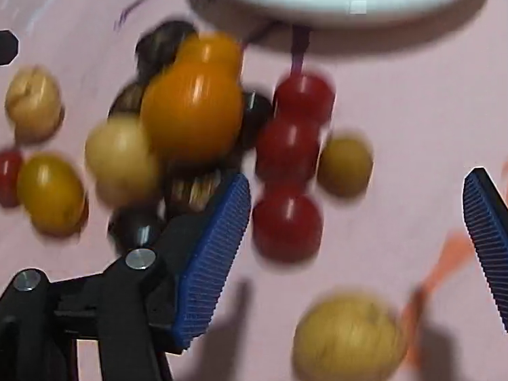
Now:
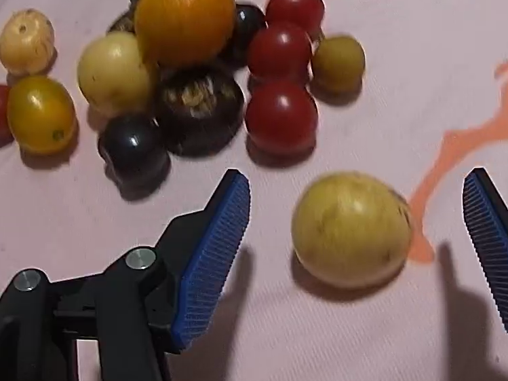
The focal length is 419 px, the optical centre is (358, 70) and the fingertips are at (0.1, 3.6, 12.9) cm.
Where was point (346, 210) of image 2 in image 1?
[344, 342]
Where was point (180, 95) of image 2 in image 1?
[189, 187]
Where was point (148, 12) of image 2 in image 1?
[155, 107]
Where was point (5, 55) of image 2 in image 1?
[12, 114]
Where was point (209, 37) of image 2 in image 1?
[216, 140]
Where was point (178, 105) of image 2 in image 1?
[186, 200]
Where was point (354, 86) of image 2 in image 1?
[360, 187]
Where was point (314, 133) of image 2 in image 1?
[318, 238]
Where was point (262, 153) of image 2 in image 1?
[267, 254]
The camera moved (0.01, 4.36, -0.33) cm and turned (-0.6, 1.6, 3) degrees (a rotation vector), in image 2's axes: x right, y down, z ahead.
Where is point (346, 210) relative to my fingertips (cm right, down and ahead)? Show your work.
Same point in image 1: (344, 342)
Lens distortion: too large to triangulate
Estimated depth: about 11.7 cm
Right of the camera: about -0.3 cm
Down from the camera: about 4.1 cm
Offset = (right, down, depth) - fingertips = (-0.3, 4.1, 11.7) - (0.1, 3.6, 12.9) = (-0.4, 0.5, -1.2) cm
If I closed now, would that point be between the fingertips? yes
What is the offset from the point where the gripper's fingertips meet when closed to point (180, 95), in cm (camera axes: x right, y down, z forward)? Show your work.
Same point in image 1: (189, 187)
Lens distortion: too large to triangulate
Estimated depth: about 16.8 cm
Right of the camera: about -7.6 cm
Down from the camera: about 1.1 cm
Offset = (right, down, depth) - fingertips = (-7.6, 1.1, 16.8) - (0.1, 3.6, 12.9) = (-7.7, -2.5, 3.9) cm
If I closed now, would that point be between the fingertips? no
